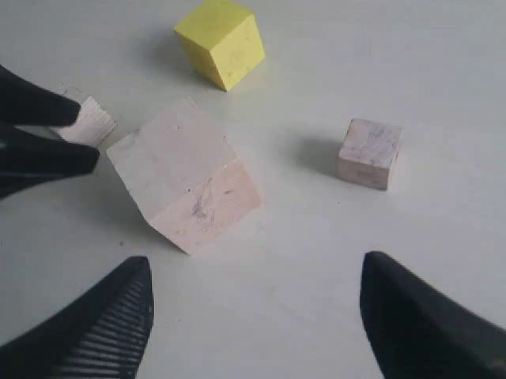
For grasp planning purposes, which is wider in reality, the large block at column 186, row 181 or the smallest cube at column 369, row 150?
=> the large block
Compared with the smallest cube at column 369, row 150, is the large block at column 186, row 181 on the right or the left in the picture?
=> left
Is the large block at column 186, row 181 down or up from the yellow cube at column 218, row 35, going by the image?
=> down
